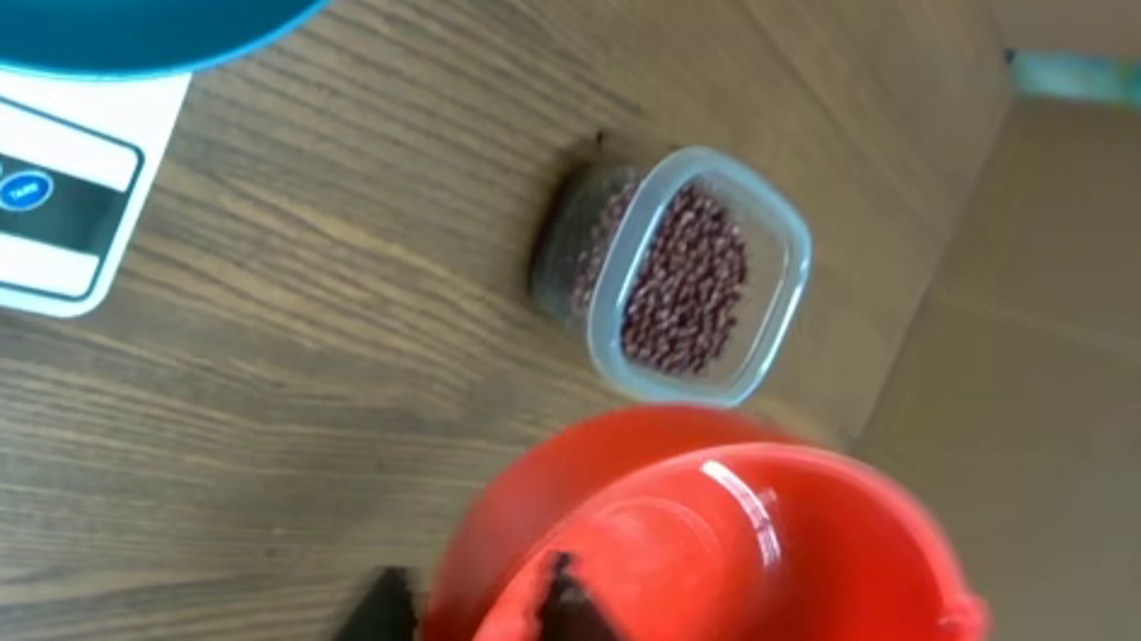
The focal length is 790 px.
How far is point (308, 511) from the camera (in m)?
0.366
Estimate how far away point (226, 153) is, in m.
0.286
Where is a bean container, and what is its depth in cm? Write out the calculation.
Pixel: (607, 233)
Endpoints: (619, 388), (720, 152)
Size in the image = sqrt((720 - 619)^2 + (388 - 152)^2) = 257 px
Real size ≈ 11.7 cm
Depth = focal length * real size / size in the image = 790 * 11.7 / 257 = 36.0 cm
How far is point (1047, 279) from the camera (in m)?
0.679
